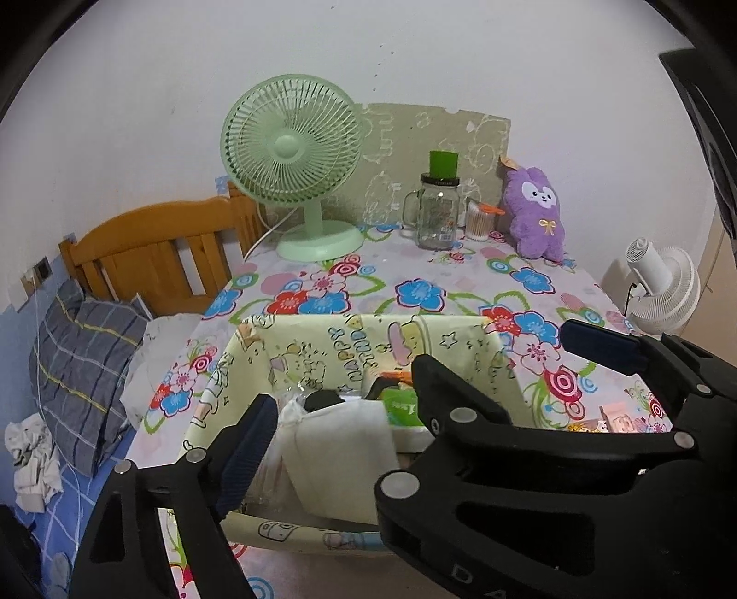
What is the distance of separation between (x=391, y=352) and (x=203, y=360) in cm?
23.8

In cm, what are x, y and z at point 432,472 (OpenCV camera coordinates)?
(1.4, 3.4, 5.6)

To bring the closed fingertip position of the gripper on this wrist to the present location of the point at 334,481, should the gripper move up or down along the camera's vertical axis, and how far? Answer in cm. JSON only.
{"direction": "down", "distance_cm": 5.7}

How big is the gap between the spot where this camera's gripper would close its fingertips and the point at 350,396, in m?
0.123

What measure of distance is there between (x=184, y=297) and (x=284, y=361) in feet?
2.348

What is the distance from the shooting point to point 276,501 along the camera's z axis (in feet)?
0.581

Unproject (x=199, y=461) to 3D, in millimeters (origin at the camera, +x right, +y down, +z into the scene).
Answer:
(-53, 43, 68)

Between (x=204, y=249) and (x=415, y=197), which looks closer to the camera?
(x=415, y=197)

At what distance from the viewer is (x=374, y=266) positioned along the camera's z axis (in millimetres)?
470

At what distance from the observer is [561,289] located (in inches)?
16.46

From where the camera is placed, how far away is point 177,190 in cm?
54.6

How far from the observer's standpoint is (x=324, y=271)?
0.460 m

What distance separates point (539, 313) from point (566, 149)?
0.474 meters

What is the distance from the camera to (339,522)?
0.543 ft

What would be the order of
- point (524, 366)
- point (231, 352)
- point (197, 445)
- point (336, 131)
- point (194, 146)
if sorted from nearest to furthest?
1. point (197, 445)
2. point (231, 352)
3. point (524, 366)
4. point (336, 131)
5. point (194, 146)

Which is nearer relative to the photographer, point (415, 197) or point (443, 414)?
point (443, 414)

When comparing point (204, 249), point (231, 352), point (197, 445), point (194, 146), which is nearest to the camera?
point (197, 445)

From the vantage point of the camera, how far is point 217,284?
2.291 ft

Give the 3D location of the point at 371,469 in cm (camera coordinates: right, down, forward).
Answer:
(0.0, 8.0, 13.9)

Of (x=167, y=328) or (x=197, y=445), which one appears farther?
(x=167, y=328)

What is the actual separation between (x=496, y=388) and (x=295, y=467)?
137 millimetres

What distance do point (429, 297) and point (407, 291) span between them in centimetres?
3.4

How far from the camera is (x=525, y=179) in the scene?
1.603 ft

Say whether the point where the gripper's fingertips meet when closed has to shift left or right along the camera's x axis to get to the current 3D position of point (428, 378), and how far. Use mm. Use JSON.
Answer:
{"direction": "right", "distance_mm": 20}

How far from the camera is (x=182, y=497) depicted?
52 mm

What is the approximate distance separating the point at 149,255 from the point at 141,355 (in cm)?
31.1

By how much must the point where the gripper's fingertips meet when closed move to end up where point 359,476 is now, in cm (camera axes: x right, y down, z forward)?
(-0.6, 5.0, 0.9)
